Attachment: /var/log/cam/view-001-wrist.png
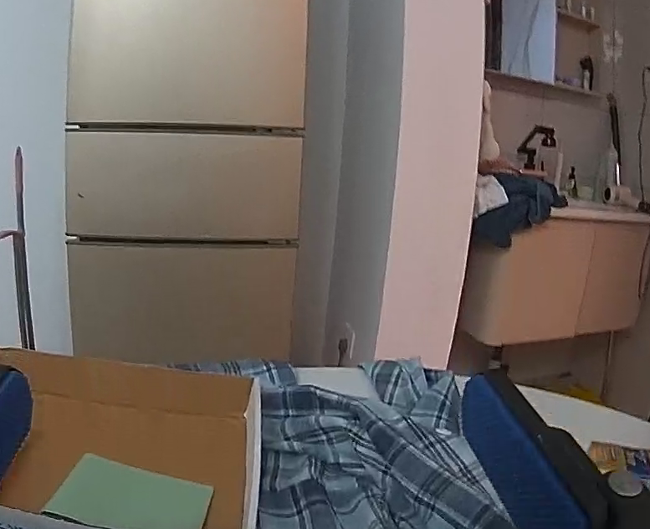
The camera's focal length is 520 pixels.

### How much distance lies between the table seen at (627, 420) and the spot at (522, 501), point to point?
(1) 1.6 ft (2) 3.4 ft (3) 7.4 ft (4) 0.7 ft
(1) 1.6 ft

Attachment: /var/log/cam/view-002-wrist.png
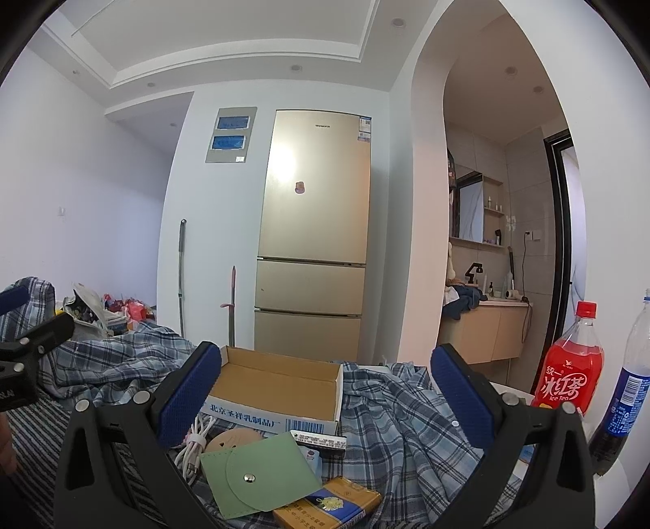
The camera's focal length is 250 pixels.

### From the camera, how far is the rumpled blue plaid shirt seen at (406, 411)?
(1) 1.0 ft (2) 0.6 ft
(1) 1.0 ft

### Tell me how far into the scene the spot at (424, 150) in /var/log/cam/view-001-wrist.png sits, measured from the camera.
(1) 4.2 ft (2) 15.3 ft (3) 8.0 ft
(1) 4.2 ft

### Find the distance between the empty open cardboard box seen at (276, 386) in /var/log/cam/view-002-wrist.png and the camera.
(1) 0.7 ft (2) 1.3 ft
(2) 1.3 ft

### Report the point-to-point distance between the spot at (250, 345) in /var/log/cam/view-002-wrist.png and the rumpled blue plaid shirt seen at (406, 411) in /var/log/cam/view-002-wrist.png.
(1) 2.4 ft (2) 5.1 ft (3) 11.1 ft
(2) 5.1 ft

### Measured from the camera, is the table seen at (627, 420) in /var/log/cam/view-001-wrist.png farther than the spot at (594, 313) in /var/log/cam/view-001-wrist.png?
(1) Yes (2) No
(2) No

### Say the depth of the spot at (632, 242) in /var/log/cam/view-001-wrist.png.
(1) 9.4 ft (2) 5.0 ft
(2) 5.0 ft

